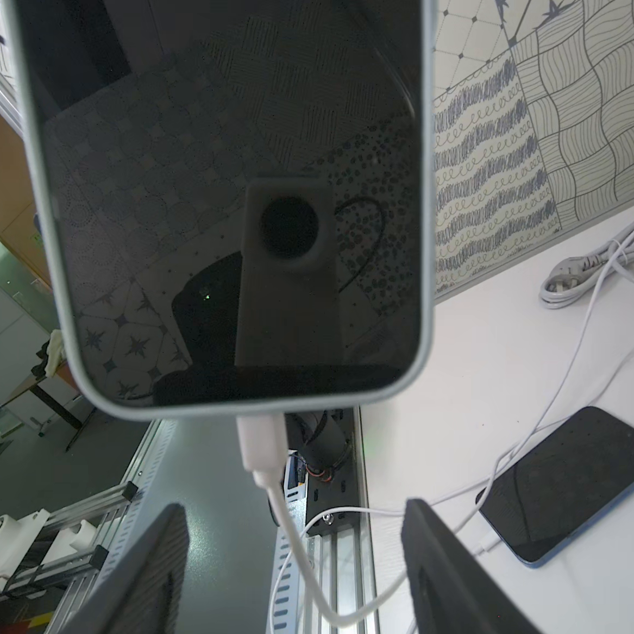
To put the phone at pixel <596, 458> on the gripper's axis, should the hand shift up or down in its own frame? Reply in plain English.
In the end effector's frame, pointing straight at the phone at pixel <596, 458> requires the gripper to move down.

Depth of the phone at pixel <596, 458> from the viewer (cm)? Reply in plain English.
The phone at pixel <596, 458> sits about 32.2 cm away.

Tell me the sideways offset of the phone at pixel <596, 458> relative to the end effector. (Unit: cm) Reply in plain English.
About 26.6 cm to the right, I think.

